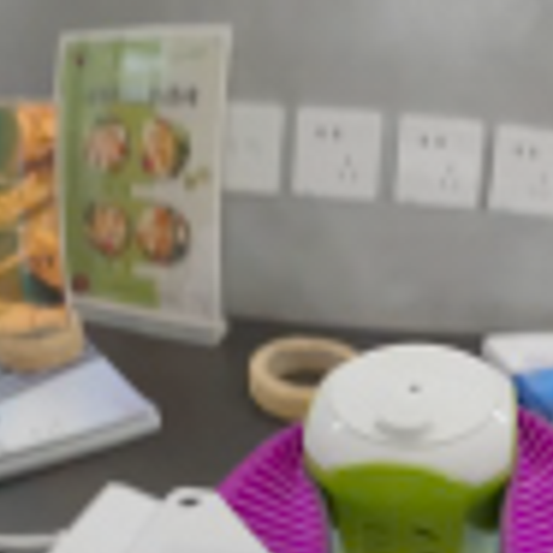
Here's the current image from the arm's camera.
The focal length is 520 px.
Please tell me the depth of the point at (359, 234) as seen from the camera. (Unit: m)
0.552 meters
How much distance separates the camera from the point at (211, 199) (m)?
0.512 meters
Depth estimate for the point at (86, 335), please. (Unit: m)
0.538 meters
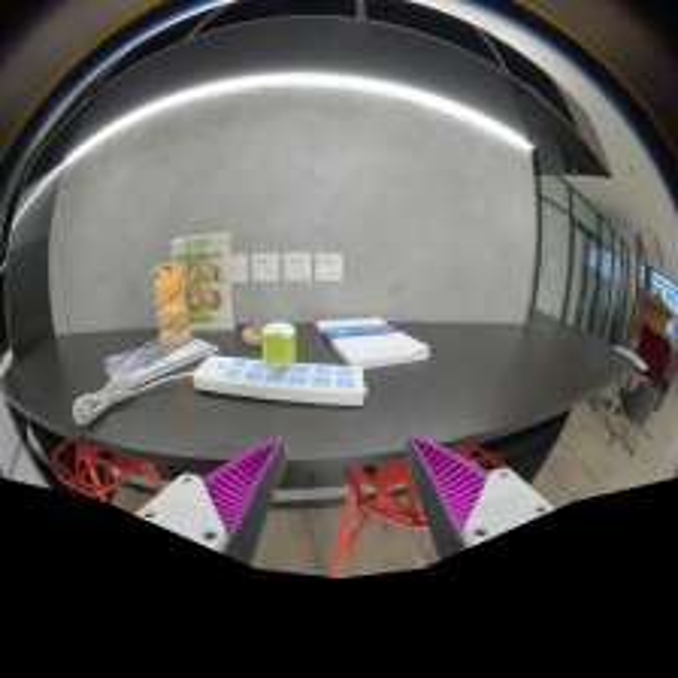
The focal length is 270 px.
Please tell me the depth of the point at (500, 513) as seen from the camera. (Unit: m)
0.061 meters
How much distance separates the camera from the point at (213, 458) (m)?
0.311 meters
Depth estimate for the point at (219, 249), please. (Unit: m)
0.743 meters
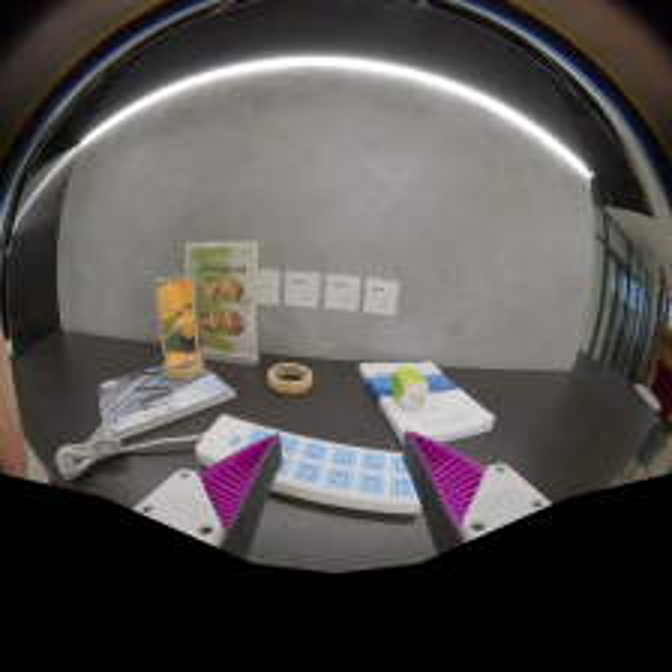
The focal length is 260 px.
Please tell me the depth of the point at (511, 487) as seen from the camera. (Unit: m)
0.069 meters
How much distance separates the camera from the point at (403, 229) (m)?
0.637 meters
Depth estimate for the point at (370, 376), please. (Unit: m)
0.625 meters
